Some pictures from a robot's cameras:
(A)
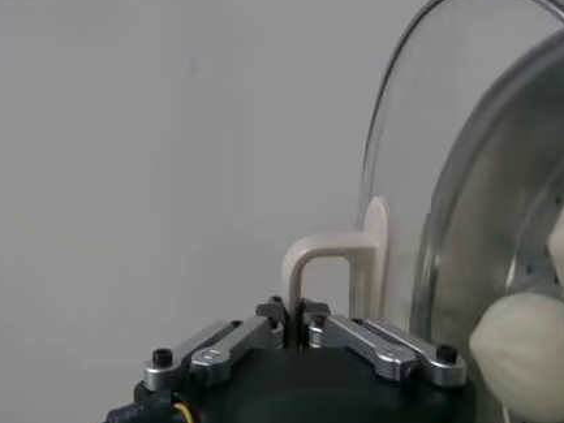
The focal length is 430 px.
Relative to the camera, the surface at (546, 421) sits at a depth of 253 millimetres.
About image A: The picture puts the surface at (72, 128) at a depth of 491 millimetres.
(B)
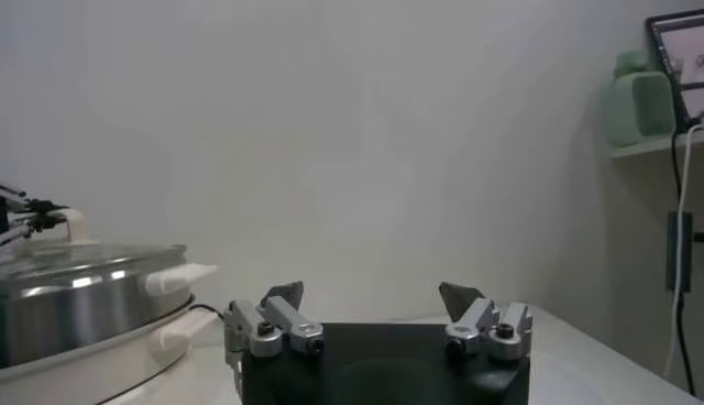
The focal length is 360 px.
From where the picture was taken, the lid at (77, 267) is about 329 millimetres away.
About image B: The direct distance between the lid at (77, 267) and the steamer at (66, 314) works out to 41 millimetres.
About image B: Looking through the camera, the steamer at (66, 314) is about 318 millimetres away.
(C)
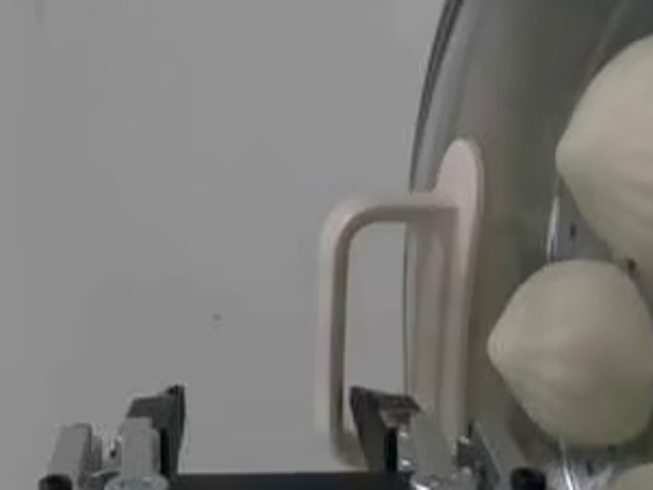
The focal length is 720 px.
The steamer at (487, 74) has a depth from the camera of 331 millimetres.
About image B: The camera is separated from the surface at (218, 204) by 724 millimetres.
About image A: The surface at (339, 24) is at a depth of 488 millimetres.
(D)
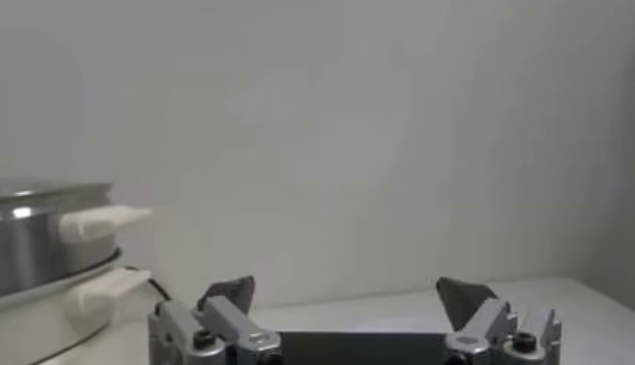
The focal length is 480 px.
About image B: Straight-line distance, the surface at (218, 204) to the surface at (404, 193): 376 millimetres.
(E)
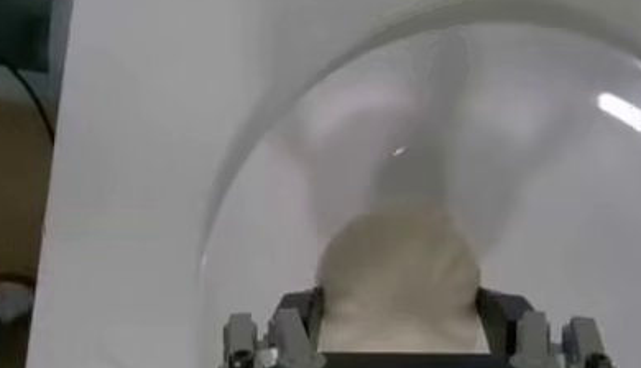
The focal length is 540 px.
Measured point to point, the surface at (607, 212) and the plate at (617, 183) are 17 millimetres apart.
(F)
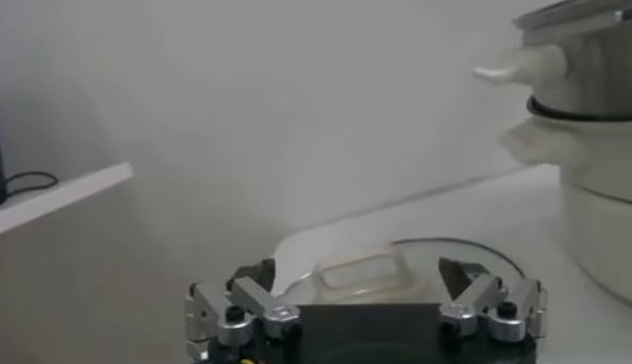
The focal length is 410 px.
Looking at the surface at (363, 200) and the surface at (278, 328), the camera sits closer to the surface at (278, 328).
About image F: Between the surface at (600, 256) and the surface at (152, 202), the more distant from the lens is the surface at (152, 202).
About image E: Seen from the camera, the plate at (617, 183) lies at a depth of 284 millimetres.
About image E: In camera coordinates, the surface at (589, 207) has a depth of 287 millimetres.
